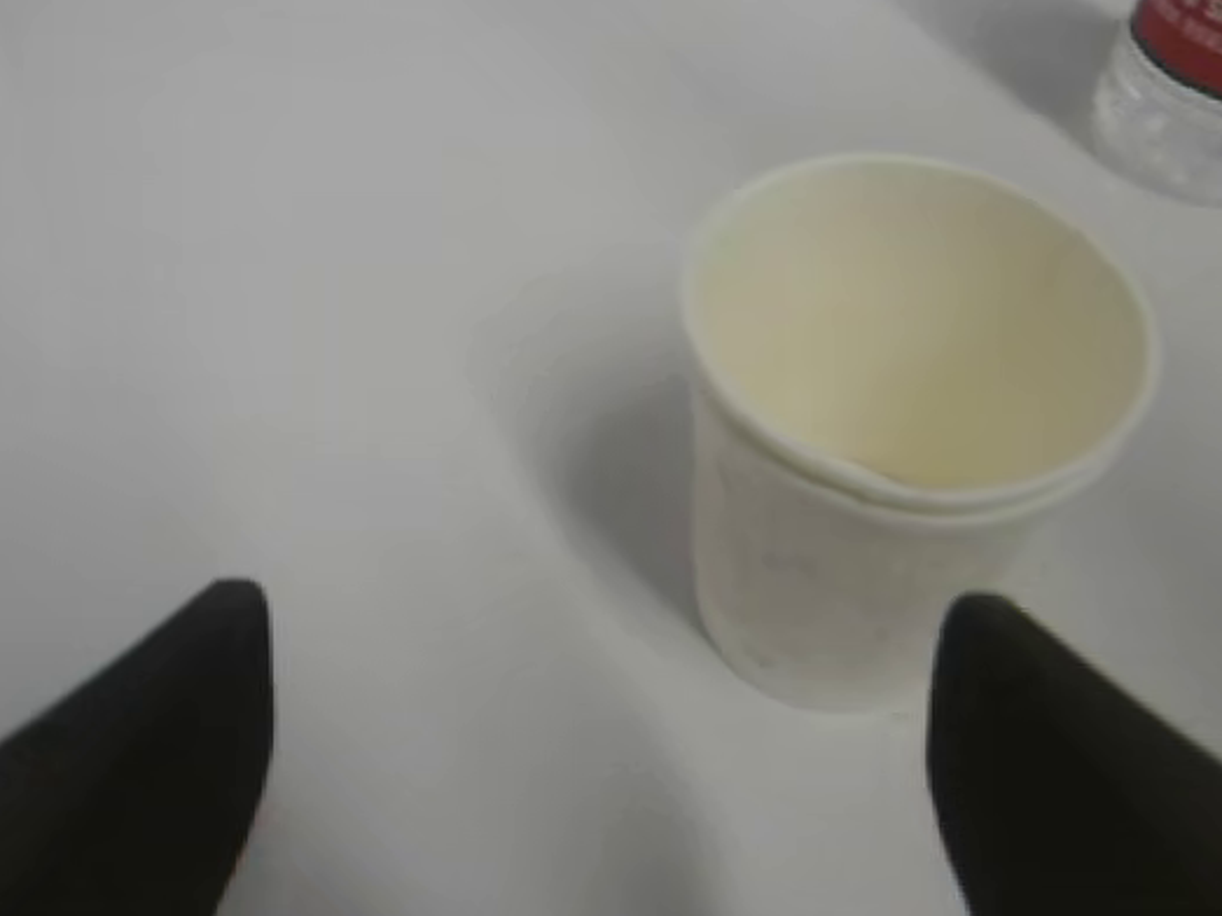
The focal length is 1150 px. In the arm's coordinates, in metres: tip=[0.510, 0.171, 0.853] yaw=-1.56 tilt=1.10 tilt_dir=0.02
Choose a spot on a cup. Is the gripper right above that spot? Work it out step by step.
Cup: at (858, 269)
Going straight down, the gripper lands at: (615, 893)
Gap right in the image ~ 0.043 m
Gap up in the image ~ 0.086 m
Image right, in the arm's axes = (cos(yaw), sin(yaw)) = (cos(-1.56), sin(-1.56)) = (0.011, -1.000)
Image up, in the arm's axes = (-sin(yaw), cos(yaw)) = (1.000, 0.011)
Move = gap right * image right + gap up * image up = 0.043 * (0.011, -1.000) + 0.086 * (1.000, 0.011) = (0.086, -0.042) m
New position = tip + move = (0.510, 0.171) + (0.086, -0.042) = (0.596, 0.129) m
Distance to move = sqrt(0.086**2 + (-0.042)**2) = 0.096 m
Lined up (within 0.02 m)? 0.096 >= 0.02, so no
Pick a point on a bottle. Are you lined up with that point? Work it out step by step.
Bottle: at (1216, 101)
Going straight down, the gripper lands at: (615, 893)
Gap right in the image ~ 0.145 m
Gap up in the image ~ 0.173 m
Image right, in the arm's axes = (cos(yaw), sin(yaw)) = (cos(-1.56), sin(-1.56)) = (0.011, -1.000)
Image up, in the arm's axes = (-sin(yaw), cos(yaw)) = (1.000, 0.011)
Move = gap right * image right + gap up * image up = 0.145 * (0.011, -1.000) + 0.173 * (1.000, 0.011) = (0.175, -0.143) m
New position = tip + move = (0.510, 0.171) + (0.175, -0.143) = (0.685, 0.028) m
Distance to move = sqrt(0.175**2 + (-0.143)**2) = 0.226 m
Lined up (within 0.02 m)? 0.226 >= 0.02, so no
